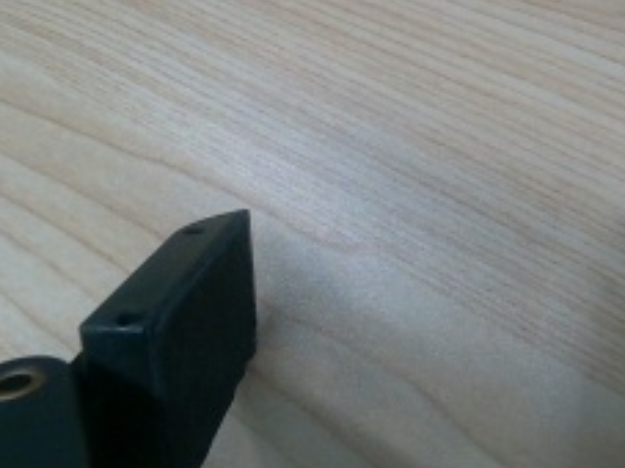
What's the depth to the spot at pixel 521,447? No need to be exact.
9cm

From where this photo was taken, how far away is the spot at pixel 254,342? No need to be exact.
10cm

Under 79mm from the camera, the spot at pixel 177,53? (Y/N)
N

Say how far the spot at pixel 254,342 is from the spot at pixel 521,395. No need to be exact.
5cm

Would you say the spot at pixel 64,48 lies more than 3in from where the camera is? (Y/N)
Y

